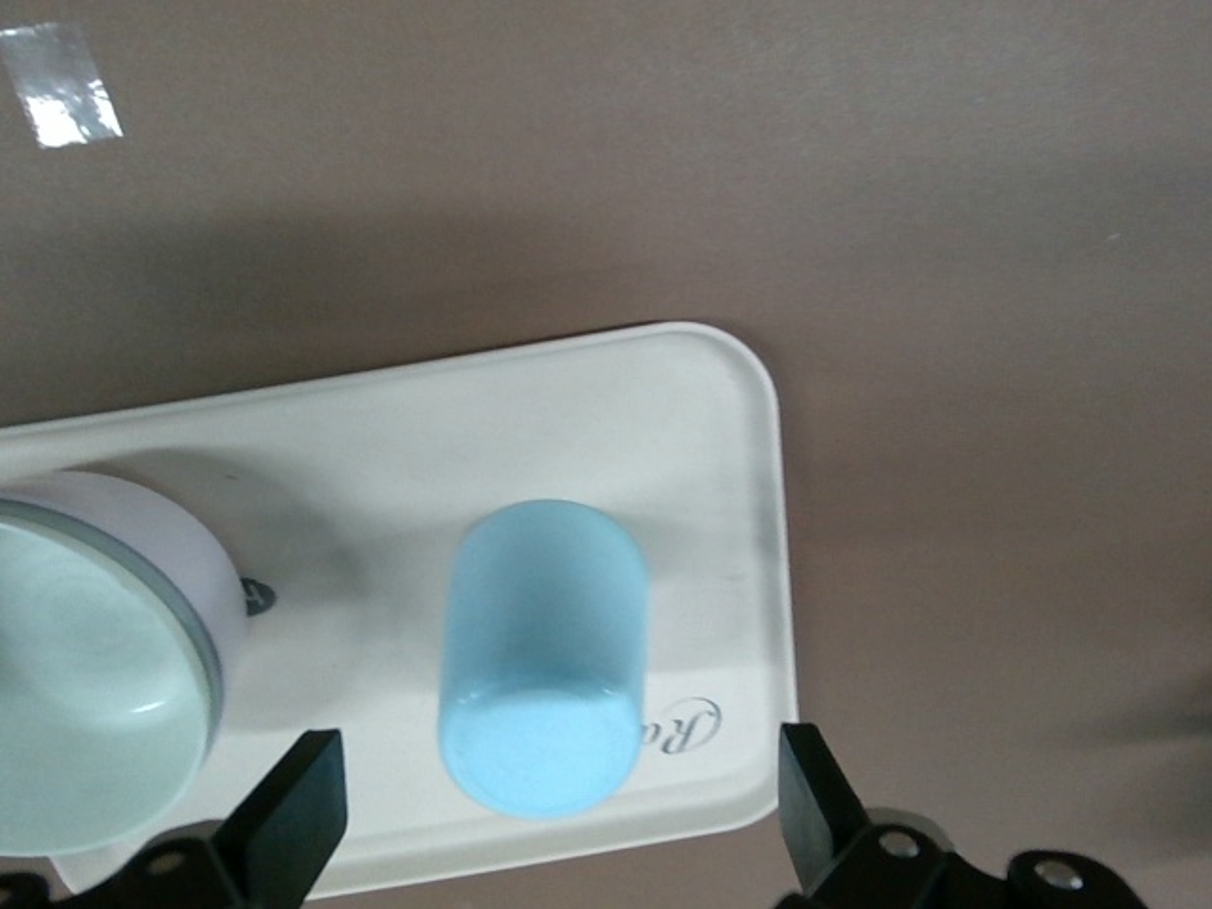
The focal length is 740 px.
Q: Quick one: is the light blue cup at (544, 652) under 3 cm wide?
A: No.
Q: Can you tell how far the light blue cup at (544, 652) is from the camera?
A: The camera is 19.4 cm from the light blue cup at (544, 652).
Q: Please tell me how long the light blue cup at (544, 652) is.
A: Looks like 10.3 cm.
